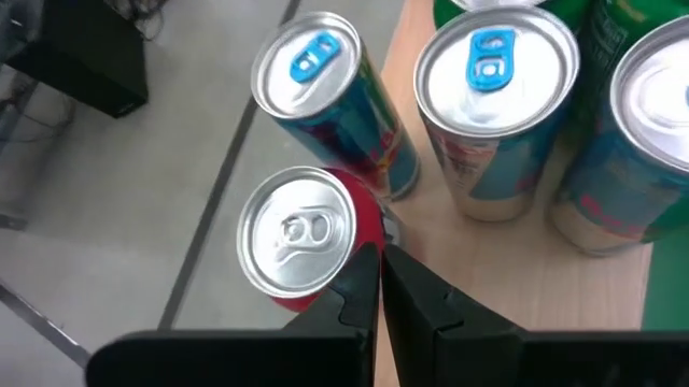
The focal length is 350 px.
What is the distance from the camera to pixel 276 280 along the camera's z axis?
13.0 centimetres

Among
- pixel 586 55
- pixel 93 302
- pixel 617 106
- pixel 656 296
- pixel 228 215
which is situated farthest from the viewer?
pixel 93 302

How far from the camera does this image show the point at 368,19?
5.254 ft

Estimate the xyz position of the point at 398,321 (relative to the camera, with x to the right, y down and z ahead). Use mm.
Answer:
(12, 29, 81)

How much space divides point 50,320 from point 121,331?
530 millimetres

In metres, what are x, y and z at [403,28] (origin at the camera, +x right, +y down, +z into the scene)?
(0.048, -0.144, 0.297)

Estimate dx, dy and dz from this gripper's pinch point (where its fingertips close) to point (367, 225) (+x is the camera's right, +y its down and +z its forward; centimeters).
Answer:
(-0.3, -0.9, 1.8)

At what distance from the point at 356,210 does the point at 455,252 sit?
127 millimetres

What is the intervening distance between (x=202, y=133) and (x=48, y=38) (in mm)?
754

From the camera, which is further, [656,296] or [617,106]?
[656,296]

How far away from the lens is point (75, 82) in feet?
5.722

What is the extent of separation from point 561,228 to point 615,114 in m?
0.113

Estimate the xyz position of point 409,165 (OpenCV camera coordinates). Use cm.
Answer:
(3.9, -2.0, 22.2)

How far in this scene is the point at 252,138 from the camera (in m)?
1.632

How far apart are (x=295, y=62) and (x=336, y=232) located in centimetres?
7.3

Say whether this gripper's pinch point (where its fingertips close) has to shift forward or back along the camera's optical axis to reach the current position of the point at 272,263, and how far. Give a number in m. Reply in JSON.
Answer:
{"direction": "forward", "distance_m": 0.023}

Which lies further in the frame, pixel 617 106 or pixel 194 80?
pixel 194 80

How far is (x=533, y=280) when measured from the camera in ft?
0.679

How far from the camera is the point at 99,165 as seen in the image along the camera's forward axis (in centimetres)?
199.1

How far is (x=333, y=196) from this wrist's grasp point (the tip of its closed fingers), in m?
0.033

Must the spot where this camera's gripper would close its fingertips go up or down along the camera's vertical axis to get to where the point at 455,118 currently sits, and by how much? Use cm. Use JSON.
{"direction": "up", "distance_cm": 4.4}

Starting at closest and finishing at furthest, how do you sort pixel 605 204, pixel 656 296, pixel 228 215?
pixel 605 204
pixel 656 296
pixel 228 215

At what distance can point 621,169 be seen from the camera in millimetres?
107

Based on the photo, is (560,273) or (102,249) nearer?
(560,273)

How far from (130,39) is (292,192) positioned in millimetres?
2492

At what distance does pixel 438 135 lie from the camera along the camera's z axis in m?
0.122

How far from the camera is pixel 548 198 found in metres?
0.216
